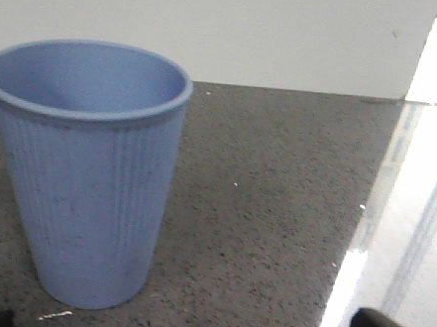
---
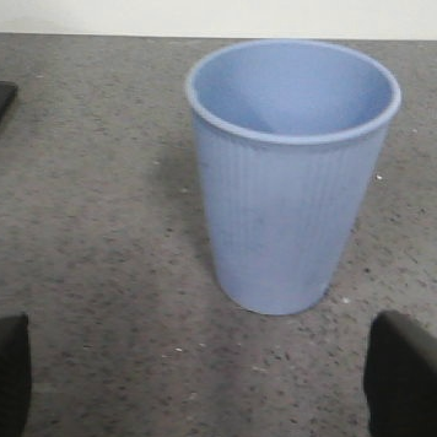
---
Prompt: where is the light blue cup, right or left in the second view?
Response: right

